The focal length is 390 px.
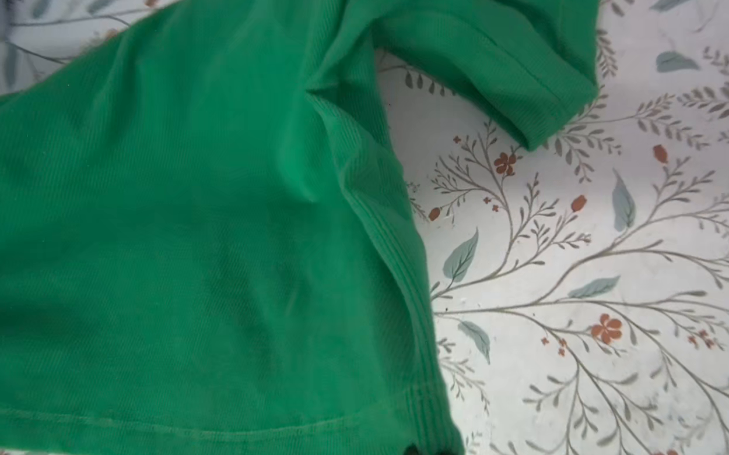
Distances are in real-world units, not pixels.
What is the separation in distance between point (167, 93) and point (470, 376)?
0.235 meters

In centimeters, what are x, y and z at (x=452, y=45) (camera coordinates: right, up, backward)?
(5.1, 9.4, -21.6)

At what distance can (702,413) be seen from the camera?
17.7cm

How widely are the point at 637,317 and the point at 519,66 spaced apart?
14.5 cm

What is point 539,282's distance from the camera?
0.697 feet

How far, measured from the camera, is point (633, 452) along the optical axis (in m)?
0.188

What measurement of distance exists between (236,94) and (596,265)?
0.223m

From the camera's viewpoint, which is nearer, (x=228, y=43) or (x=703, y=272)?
(x=703, y=272)

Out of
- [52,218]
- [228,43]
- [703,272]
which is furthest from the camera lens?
[52,218]

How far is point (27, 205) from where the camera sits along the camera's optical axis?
265 millimetres

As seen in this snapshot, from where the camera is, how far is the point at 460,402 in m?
0.224

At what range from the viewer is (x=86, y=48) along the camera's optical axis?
0.345 m

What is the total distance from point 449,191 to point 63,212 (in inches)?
8.94

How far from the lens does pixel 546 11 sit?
0.211 meters

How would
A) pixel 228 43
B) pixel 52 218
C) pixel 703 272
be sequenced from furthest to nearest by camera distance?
1. pixel 52 218
2. pixel 228 43
3. pixel 703 272

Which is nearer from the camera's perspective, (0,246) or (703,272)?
(703,272)

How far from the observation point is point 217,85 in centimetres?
24.2

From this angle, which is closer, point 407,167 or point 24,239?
point 407,167

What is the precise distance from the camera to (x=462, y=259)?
0.754 ft

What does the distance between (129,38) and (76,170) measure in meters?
0.078

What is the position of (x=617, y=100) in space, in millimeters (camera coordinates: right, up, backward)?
(145, 68, -205)

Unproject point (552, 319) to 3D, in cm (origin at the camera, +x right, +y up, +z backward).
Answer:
(10.9, -5.0, -20.8)

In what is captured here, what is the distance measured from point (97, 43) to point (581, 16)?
346 millimetres
